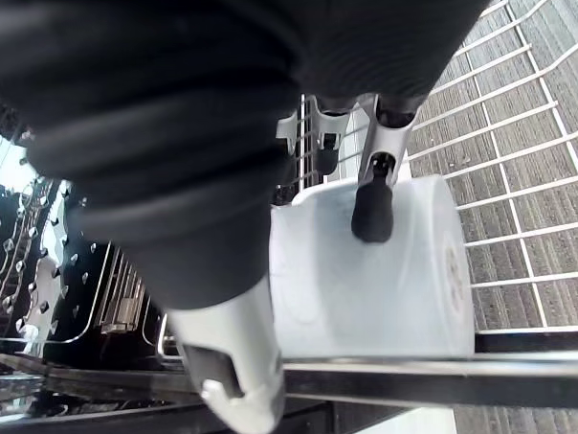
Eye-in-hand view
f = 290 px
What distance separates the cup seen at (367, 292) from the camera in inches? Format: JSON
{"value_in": 4.8}
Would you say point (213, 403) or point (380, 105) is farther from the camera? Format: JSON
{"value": "point (380, 105)"}
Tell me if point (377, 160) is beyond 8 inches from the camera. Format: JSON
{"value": false}
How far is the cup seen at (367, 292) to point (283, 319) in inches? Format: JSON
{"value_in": 1.5}
